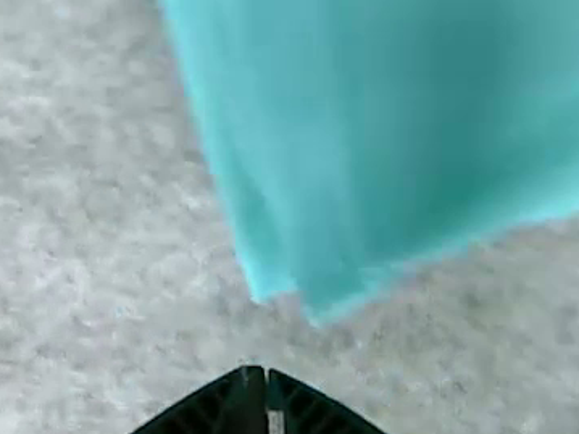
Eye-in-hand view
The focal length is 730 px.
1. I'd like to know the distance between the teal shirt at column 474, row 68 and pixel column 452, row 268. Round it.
0.05 m
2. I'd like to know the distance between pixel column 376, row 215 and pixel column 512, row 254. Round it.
0.04 m
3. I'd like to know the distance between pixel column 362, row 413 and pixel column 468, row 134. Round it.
0.08 m
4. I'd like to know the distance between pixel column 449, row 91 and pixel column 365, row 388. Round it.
0.08 m
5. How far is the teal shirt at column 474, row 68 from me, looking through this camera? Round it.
0.14 m
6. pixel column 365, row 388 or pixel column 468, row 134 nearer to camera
pixel column 468, row 134
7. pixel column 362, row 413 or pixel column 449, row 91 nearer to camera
pixel column 449, row 91
